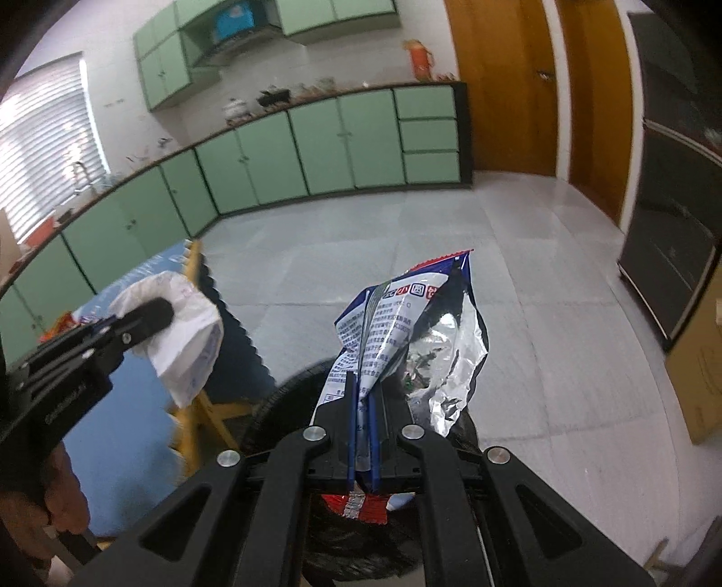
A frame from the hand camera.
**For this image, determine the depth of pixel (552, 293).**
roughly 884 millimeters

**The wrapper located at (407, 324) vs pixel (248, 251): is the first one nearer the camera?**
yes

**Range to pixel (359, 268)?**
roughly 1210 millimeters

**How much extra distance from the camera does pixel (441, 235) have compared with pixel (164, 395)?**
roughly 1109 millimeters

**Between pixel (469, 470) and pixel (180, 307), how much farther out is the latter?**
roughly 77 millimeters

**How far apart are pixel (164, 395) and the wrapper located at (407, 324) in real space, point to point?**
roughly 231 millimeters

